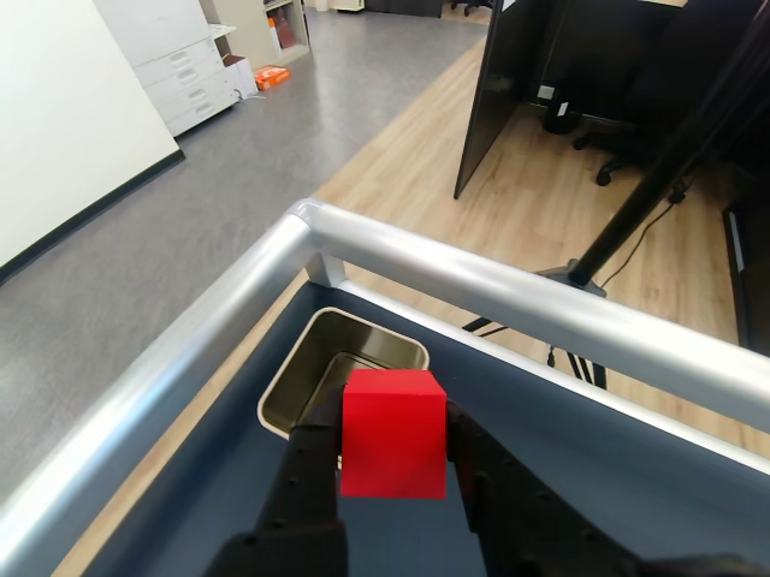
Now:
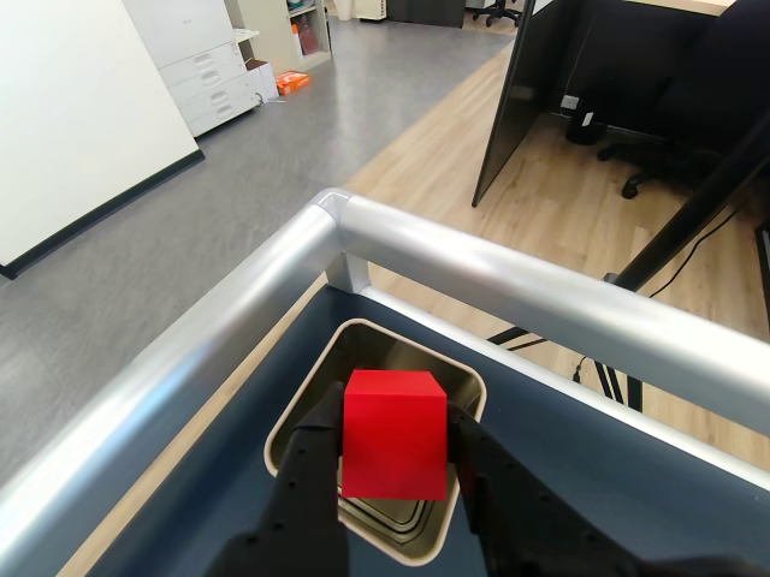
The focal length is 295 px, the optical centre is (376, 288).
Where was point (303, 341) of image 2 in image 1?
[290, 333]
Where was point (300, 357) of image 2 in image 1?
[287, 347]
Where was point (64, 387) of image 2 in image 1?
[58, 393]
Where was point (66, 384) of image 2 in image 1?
[60, 389]
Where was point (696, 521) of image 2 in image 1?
[627, 468]
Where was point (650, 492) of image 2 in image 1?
[588, 445]
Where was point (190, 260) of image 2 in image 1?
[177, 261]
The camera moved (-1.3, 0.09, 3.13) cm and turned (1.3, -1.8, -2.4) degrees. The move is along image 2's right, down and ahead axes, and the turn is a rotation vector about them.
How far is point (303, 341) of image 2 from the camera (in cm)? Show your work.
Same point in image 1: (290, 333)
Lens distortion: small
With the camera's turn undone = (290, 333) rotated by (-1.3, 1.8, 2.4) degrees = (298, 336)
Shift in x = 298 − 303 = -5 px, too small to triangulate
Estimated depth ≈ 23.7 cm
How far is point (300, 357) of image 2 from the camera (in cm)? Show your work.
Same point in image 1: (287, 347)
Lens distortion: small
With the camera's turn undone = (287, 347) rotated by (-1.3, 1.8, 2.4) degrees = (294, 350)
Shift in y = 350 − 357 = -7 px, too small to triangulate
Estimated depth ≈ 23.1 cm
